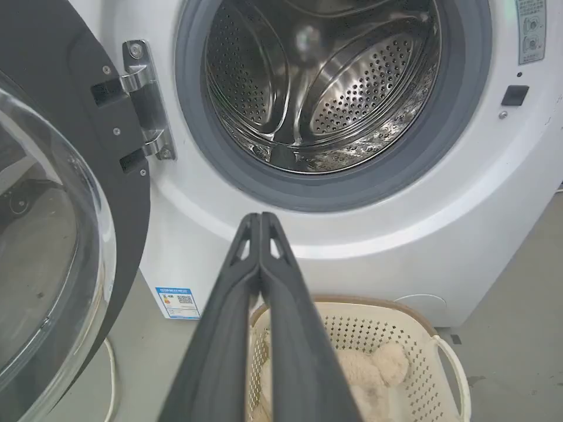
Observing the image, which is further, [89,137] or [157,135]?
[157,135]

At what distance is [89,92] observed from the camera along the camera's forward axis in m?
0.243

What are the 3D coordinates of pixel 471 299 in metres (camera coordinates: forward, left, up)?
(0.515, -0.335, -0.156)

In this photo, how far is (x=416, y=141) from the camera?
384 mm

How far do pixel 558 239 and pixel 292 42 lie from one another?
879 mm

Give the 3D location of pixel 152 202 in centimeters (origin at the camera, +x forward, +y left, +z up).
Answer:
(40.1, 18.6, 1.2)

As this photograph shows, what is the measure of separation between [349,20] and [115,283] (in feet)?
2.079

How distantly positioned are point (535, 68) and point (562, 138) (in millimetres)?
88

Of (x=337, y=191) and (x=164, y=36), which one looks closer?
(x=164, y=36)

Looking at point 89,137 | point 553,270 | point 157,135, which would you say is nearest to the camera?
point 89,137

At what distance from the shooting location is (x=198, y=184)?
402 mm

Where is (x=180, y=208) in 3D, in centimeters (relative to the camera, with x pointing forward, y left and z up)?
(40.7, 14.7, 0.3)

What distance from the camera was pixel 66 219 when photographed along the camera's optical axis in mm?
258

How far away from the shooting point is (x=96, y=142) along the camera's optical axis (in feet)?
0.857

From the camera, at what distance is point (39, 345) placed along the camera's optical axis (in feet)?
0.831

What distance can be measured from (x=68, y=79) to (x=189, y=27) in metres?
0.127

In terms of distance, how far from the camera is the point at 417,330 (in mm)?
472

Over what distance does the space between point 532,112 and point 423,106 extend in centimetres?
11.5

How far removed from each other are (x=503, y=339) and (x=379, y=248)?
39.5 cm

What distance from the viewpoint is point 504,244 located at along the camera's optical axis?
425 millimetres

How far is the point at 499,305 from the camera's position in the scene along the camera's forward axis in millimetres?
649

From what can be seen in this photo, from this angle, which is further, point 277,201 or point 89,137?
point 277,201

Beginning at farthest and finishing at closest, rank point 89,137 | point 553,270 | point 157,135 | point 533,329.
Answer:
1. point 553,270
2. point 533,329
3. point 157,135
4. point 89,137
